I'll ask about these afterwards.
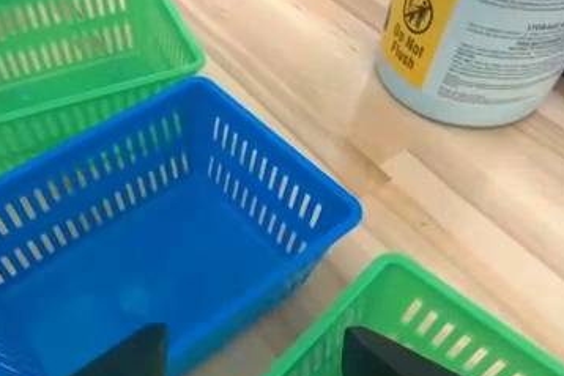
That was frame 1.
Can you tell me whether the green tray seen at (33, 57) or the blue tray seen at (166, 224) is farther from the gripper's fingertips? The green tray.
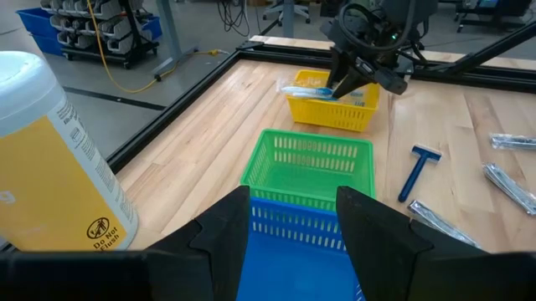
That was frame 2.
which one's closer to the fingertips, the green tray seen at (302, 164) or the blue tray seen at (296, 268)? The blue tray.
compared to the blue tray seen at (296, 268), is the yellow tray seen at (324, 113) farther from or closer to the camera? Farther.
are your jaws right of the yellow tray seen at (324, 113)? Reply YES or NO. NO.
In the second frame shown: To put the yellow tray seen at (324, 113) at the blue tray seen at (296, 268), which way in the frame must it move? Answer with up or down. Down.
